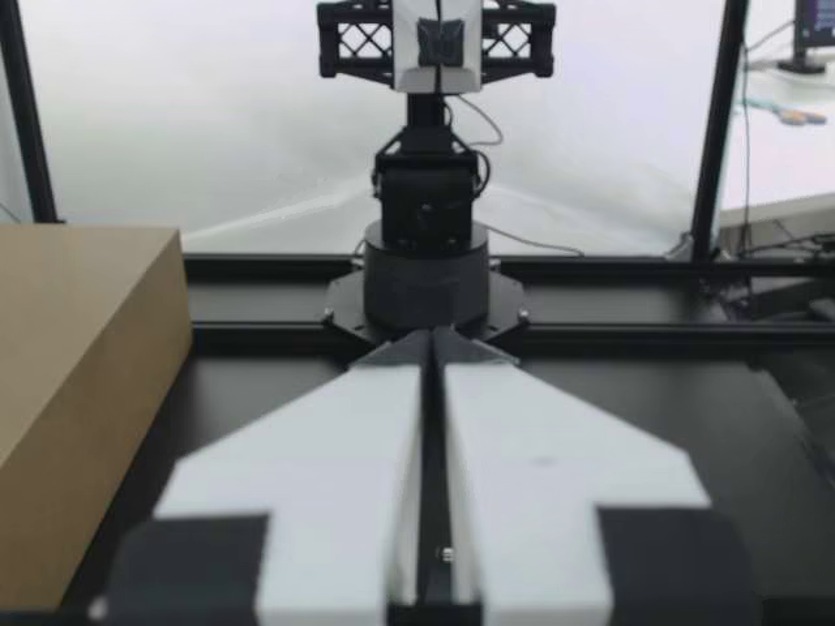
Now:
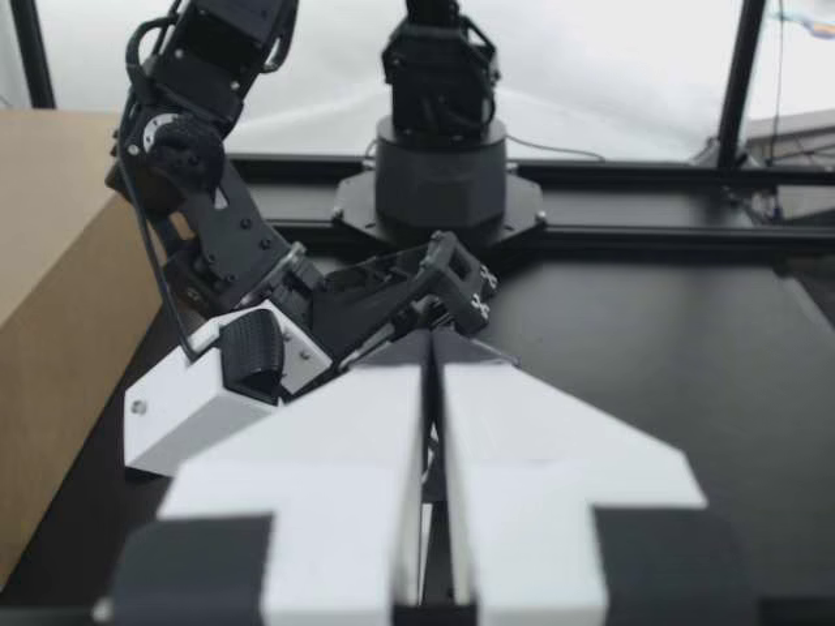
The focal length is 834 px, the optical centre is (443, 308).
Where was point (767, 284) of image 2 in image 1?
[741, 378]
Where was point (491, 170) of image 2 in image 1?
[474, 273]
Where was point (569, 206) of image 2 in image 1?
[551, 302]
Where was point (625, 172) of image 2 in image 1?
[604, 267]
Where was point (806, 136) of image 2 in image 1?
[777, 225]
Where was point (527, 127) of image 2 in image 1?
[509, 222]
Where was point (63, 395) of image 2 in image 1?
[64, 514]
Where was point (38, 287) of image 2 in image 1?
[43, 412]
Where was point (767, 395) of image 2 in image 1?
[744, 495]
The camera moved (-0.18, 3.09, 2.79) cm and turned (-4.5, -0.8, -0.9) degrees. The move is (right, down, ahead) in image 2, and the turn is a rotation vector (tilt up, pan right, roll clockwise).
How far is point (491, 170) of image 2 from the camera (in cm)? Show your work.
Match in image 1: (474, 273)
Lens distortion: small
Corrected for the turn = (474, 273) rotated by (4.5, 0.8, 0.9) degrees = (487, 208)
Shift in y = 208 - 170 = 38 px
Pixels from centre = 208 - 308 = -100 px
Depth = (focal length * move down - pixels from centre * move ahead) / shift = (834 * 3.09 - (-100) * 2.79) / 38 = (2577.06 - (-279)) / 38 = 2856.06 / 38 = 75.2 cm
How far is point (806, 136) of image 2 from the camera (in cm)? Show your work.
Match in image 1: (777, 225)
Lens distortion: small
Corrected for the turn = (777, 225) rotated by (4.5, 0.8, 0.9) degrees = (796, 163)
Shift in y = 163 - 136 = 27 px
Pixels from centre = 163 - 308 = -145 px
Depth = (focal length * move down - pixels from centre * move ahead) / shift = (834 * 3.09 - (-145) * 2.79) / 27 = (2577.06 - (-404.55)) / 27 = 2981.61 / 27 = 110.4 cm
